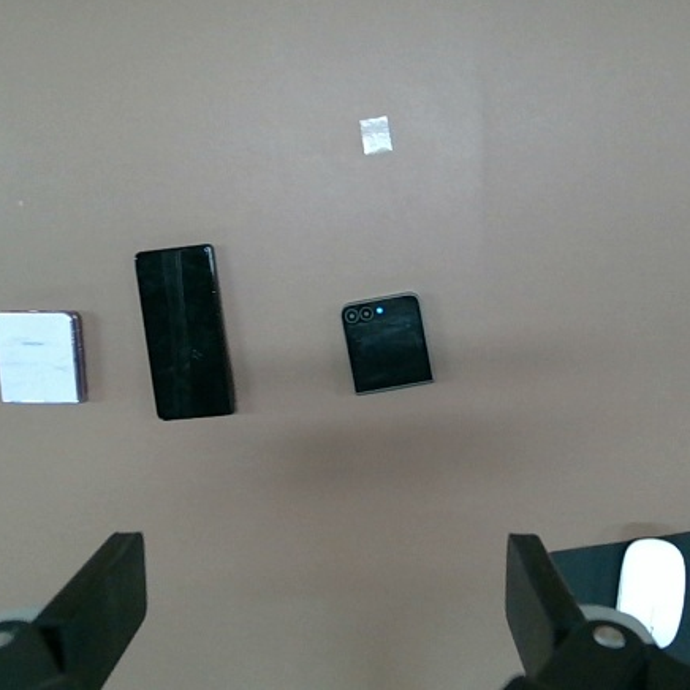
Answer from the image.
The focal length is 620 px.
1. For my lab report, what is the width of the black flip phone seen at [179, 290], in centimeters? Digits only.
7.4
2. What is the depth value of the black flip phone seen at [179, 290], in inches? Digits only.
21.8
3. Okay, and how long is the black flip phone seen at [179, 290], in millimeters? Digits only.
156
